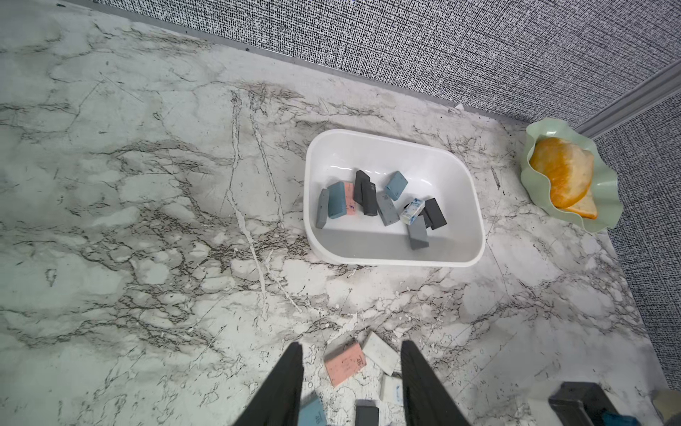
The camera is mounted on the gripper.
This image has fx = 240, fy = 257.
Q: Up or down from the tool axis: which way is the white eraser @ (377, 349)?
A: It's down in the gripper's frame.
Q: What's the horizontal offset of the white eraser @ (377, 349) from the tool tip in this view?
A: About 1.3 inches right.
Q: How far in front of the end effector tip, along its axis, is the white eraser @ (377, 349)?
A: It's 4.8 inches.
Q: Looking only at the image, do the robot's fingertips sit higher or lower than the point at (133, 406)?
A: In the image, the robot's fingertips appear higher than the point at (133, 406).
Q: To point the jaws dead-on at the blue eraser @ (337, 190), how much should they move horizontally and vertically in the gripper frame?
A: Move the gripper 0.6 inches left and 1.0 inches down.
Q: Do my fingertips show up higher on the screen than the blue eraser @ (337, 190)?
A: No.
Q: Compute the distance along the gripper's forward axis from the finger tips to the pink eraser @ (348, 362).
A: 4.2 inches along the approach axis.
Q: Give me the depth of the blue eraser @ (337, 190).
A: Depth: 12.6 inches.
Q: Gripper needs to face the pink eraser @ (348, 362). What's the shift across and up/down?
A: Move 0.0 inches right and 6.6 inches down.
